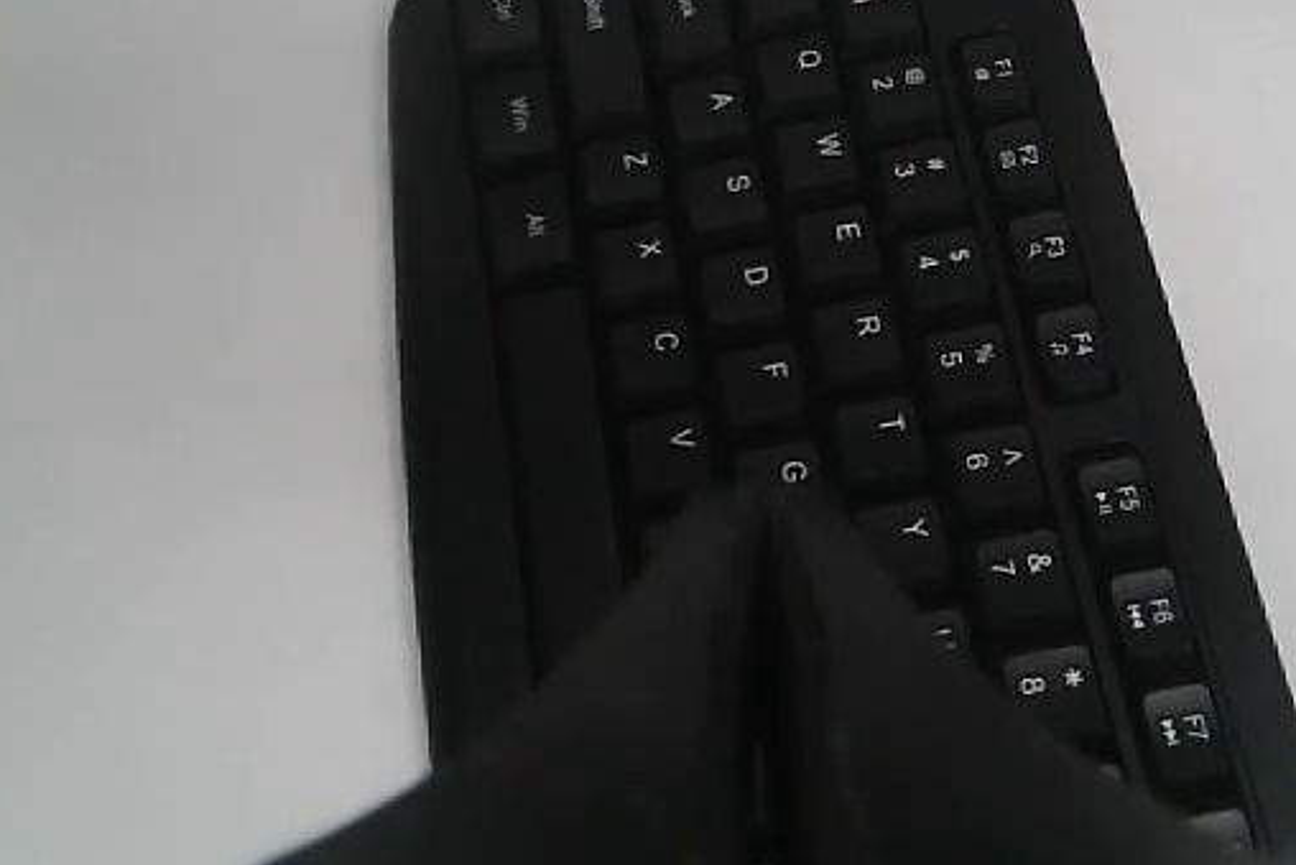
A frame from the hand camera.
**Question:** Please report the distance between the lens and the keyboard. [cm]
**Answer:** 24.4 centimeters

**Question:** What would you say the width of the key near (529,218) is? [cm]
**Answer:** 1.7 centimeters

